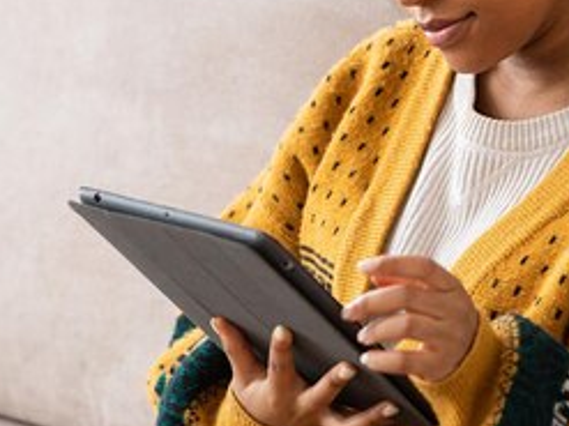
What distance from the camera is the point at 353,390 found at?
1507 mm

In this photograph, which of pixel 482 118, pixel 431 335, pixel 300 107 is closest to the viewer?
pixel 431 335

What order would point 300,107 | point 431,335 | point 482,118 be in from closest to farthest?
point 431,335, point 482,118, point 300,107

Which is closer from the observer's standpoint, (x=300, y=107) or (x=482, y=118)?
(x=482, y=118)

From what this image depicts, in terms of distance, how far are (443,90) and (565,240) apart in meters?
0.20

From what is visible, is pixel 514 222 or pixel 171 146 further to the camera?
pixel 171 146

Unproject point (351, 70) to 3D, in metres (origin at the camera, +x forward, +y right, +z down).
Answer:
(1.71, 0.05, -0.12)

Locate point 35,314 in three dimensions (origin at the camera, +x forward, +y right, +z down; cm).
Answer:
(208, -24, 10)

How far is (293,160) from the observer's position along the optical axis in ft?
5.61

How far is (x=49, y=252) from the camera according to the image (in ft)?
6.81

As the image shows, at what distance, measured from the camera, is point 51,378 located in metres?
2.07

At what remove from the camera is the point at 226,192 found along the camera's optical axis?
1939 mm

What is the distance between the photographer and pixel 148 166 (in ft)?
6.57

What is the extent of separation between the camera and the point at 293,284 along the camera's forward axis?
4.39 ft

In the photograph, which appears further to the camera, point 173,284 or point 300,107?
point 300,107

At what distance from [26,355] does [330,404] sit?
63 centimetres

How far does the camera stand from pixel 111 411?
79.9 inches

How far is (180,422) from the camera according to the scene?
1.65 m

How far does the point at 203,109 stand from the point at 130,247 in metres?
0.49

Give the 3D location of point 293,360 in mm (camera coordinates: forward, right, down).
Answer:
(1513, 7, 105)

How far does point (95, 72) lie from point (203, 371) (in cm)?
50

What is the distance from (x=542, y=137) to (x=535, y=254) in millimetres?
101

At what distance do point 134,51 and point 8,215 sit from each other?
0.72ft
